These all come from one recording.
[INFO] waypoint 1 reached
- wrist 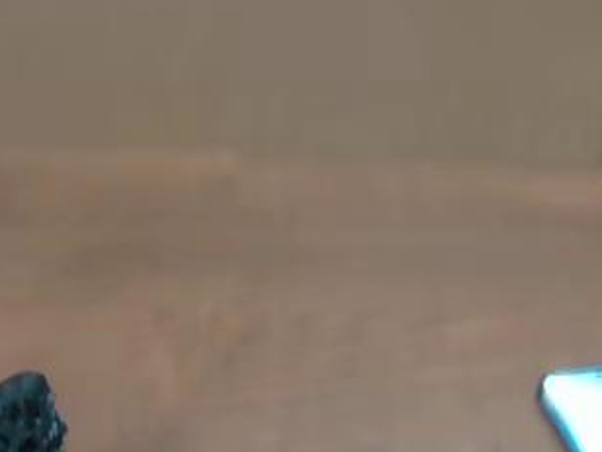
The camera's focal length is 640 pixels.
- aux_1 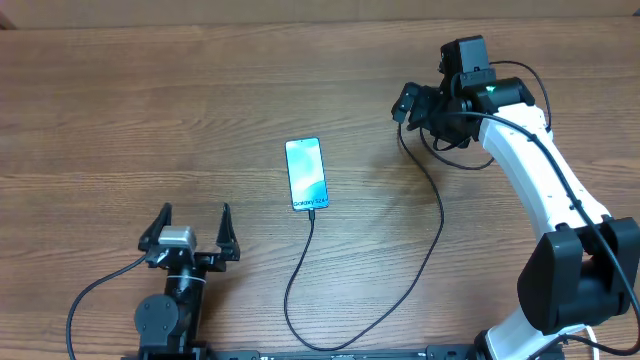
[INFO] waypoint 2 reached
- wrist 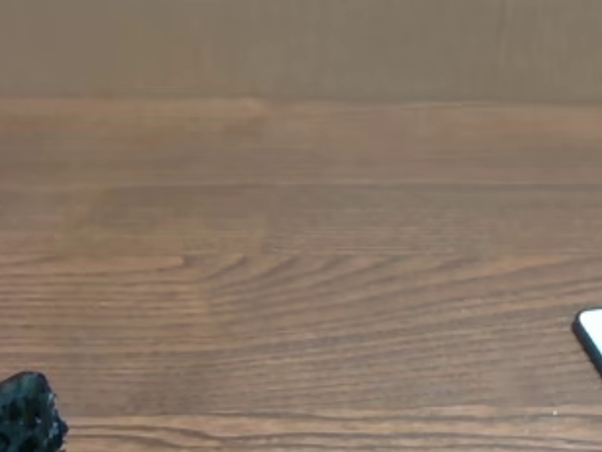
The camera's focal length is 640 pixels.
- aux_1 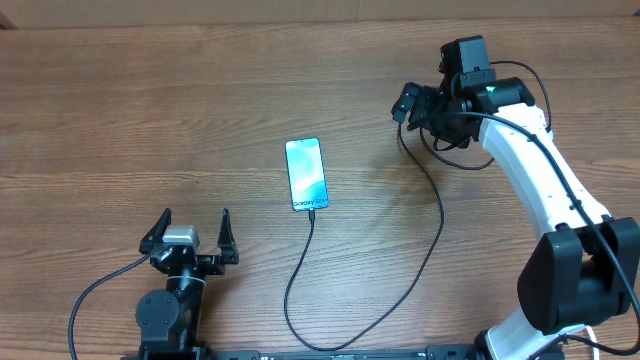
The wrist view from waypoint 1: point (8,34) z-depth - 59.7 cm
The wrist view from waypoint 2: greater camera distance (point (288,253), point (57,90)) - point (57,90)
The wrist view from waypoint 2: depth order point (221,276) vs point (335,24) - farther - point (335,24)
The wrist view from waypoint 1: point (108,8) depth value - 58.1 cm
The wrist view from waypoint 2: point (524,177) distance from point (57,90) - 44.9 cm
